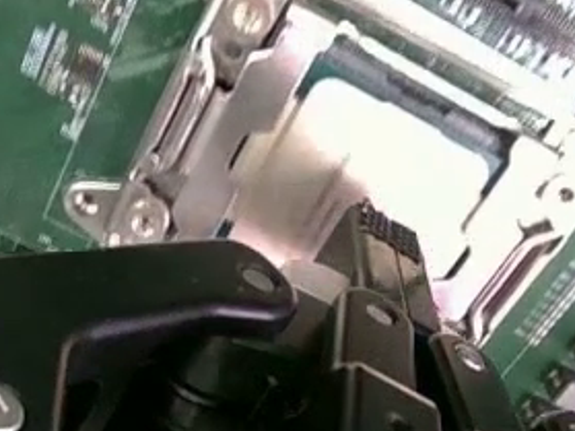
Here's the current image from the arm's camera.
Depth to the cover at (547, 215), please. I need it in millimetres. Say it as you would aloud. one hundred sixty-three millimetres
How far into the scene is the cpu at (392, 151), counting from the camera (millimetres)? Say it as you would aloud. one hundred fifty-five millimetres
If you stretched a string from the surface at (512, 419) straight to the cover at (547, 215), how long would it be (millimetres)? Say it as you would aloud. sixty-one millimetres
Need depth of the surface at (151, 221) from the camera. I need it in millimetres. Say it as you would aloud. one hundred sixty-six millimetres
